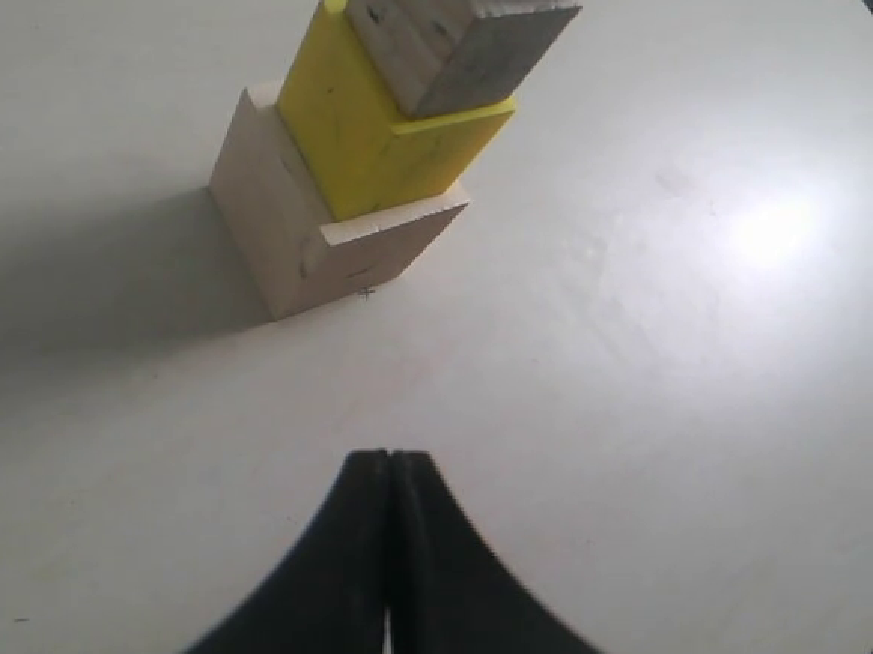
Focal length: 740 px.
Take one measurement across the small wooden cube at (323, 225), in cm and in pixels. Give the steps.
Real span ≈ 10.4 cm
Opposite edges: (216, 167), (402, 269)
Span in the image = sqrt((402 - 216)^2 + (269 - 167)^2) = 212 px
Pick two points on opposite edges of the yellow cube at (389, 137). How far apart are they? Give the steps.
Real span ≈ 8.1 cm
Opposite edges: (289, 76), (457, 179)
Span in the image = sqrt((457 - 289)^2 + (179 - 76)^2) = 197 px
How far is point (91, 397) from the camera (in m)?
0.315
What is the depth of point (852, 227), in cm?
60.4
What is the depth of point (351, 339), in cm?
37.7
